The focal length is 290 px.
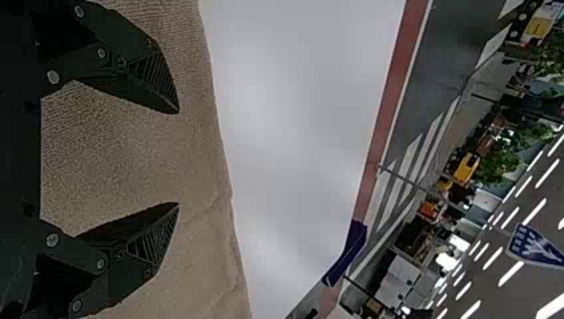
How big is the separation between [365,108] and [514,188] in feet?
32.418

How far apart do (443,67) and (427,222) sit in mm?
5131

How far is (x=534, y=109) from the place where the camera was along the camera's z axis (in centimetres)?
672.3

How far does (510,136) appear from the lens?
8157 millimetres

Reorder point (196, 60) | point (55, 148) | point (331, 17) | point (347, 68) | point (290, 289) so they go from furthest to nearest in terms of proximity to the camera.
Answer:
point (290, 289), point (347, 68), point (331, 17), point (196, 60), point (55, 148)

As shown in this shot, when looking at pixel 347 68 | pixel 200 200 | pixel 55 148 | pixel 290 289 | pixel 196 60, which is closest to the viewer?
pixel 55 148

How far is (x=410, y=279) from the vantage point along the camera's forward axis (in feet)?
23.085

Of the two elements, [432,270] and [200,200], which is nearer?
[200,200]

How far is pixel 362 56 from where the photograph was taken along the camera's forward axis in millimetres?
445

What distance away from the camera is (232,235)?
0.378 metres

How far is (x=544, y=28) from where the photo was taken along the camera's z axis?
253.27 inches

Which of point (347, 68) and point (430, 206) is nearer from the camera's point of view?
point (347, 68)

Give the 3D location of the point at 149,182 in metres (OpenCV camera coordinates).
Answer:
(-0.116, 0.021, 0.251)

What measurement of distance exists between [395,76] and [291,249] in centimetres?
263.8

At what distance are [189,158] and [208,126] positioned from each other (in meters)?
0.035

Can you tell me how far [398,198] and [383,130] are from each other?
2873 mm

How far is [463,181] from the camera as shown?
7932 millimetres

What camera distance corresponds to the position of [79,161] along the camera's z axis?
0.199 meters

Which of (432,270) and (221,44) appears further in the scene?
(432,270)

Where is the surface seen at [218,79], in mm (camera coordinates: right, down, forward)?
(-60, -75, 273)

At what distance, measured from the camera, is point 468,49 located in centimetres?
451.9

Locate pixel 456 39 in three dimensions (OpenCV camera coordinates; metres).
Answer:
(2.312, -1.578, 3.775)

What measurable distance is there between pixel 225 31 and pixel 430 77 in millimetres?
4037
